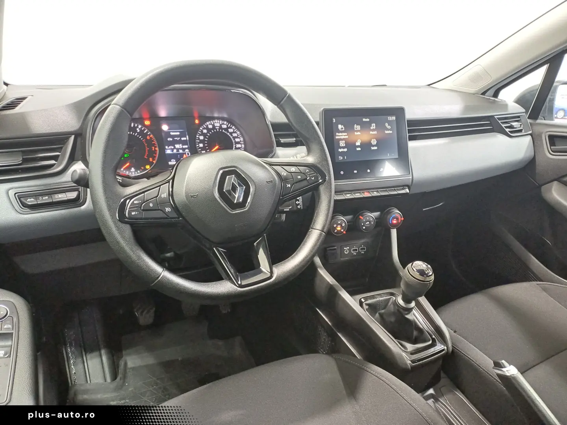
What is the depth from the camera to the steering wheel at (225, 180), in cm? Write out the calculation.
Opposite edges: (88, 181), (333, 181)
True size across the line of sight: about 37.7 cm
Apparent size = 333 - 88 = 245 px
Focal length: about 410 px
Distance from the camera = focal length * true size / apparent size = 410 * 37.7 / 245 = 63.1 cm
